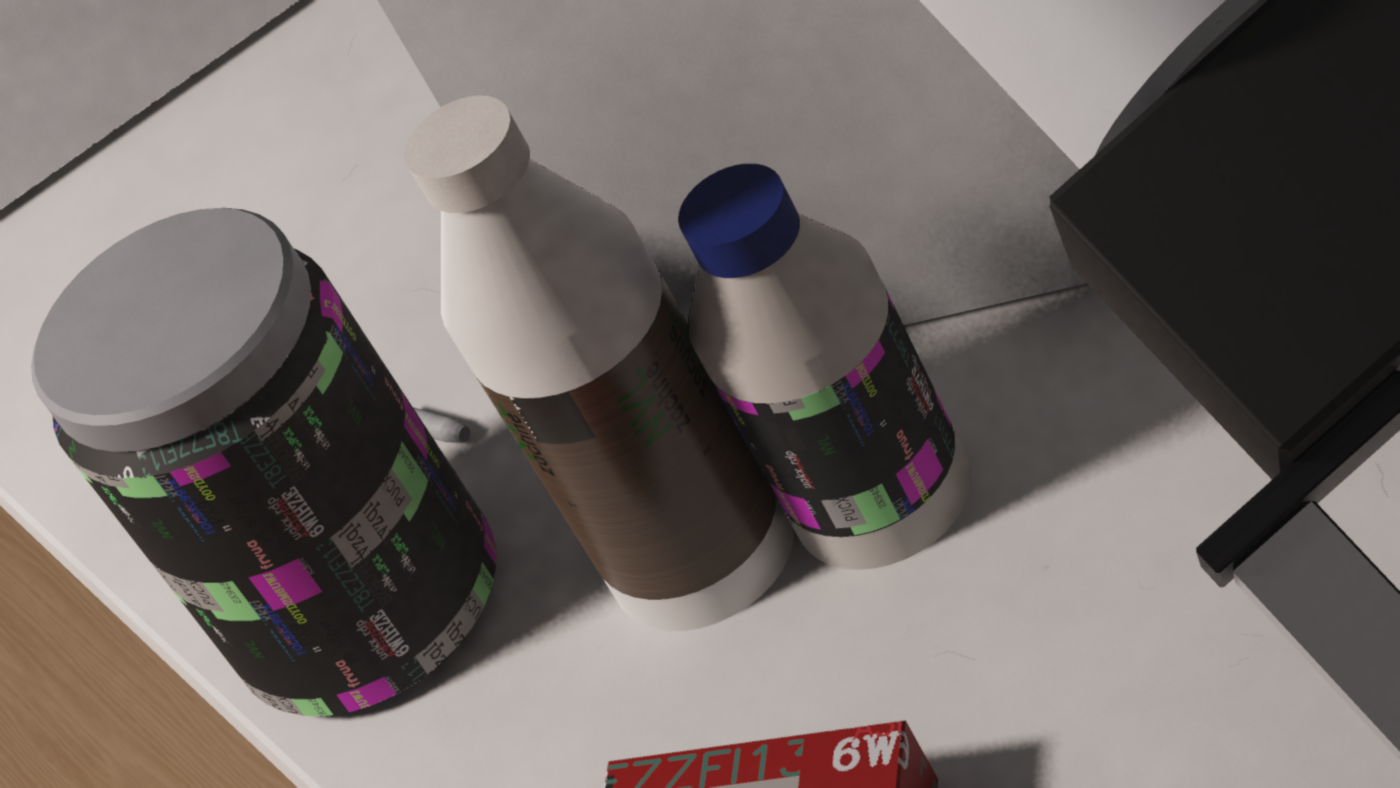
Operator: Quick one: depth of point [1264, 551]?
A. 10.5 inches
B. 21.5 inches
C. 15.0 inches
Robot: B.
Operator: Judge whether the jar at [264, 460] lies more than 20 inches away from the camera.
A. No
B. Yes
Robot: B.
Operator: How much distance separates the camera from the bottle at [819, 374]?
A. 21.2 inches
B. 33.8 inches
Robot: B.
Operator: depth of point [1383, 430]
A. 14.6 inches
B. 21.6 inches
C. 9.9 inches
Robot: B.
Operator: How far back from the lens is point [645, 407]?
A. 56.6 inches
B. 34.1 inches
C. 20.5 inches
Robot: B.
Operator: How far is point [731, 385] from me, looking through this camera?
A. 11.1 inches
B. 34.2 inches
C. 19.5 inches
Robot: B.
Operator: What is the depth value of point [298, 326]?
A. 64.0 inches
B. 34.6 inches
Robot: B.
